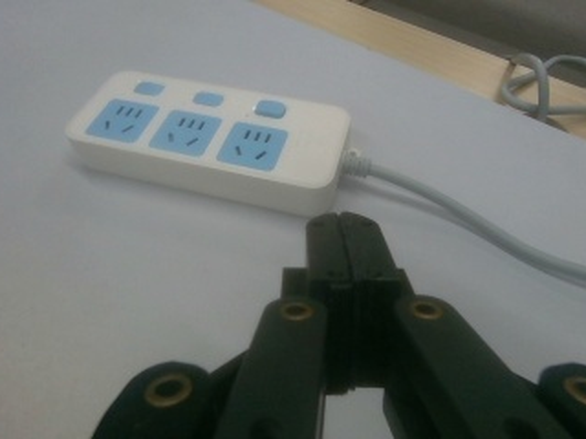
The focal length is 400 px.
Give the 3D distance separating pixel (392, 21) and pixel (227, 110). I need it in cm. Roughly is fine. roughly 26 centimeters
Which is nearer to us in this shot, pixel (392, 21) or pixel (513, 346)? pixel (513, 346)
What depth would a depth sensor at the camera report for pixel (332, 235) in cm? Roughly is fine. roughly 11 centimeters
distance from camera to pixel (356, 138) in cm? Roughly is fine. roughly 28 centimeters
How far does pixel (227, 110) lie from the point of view of this shot in cm? Roughly is fine. roughly 25 centimeters
